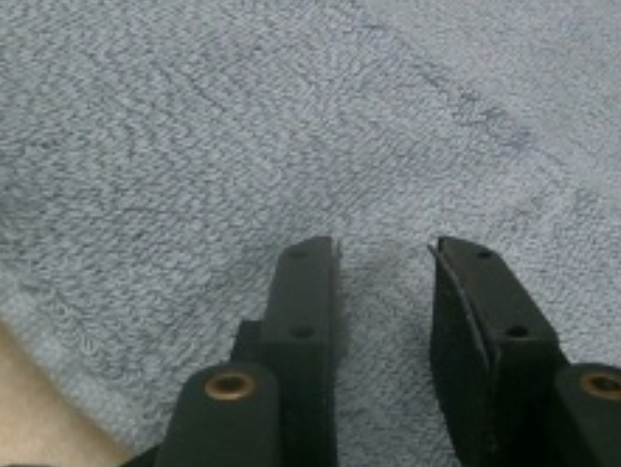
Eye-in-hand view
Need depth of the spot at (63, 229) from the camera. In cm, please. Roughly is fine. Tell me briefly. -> The spot at (63, 229) appears at a camera distance of 10 cm.
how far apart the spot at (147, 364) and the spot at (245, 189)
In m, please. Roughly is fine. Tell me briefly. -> The straight-line distance between the spot at (147, 364) and the spot at (245, 189) is 0.04 m.
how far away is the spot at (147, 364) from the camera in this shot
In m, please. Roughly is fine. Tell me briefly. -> The spot at (147, 364) appears at a camera distance of 0.09 m.
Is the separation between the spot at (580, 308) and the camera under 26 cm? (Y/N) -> Y.
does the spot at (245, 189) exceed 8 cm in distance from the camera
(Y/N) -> Y.
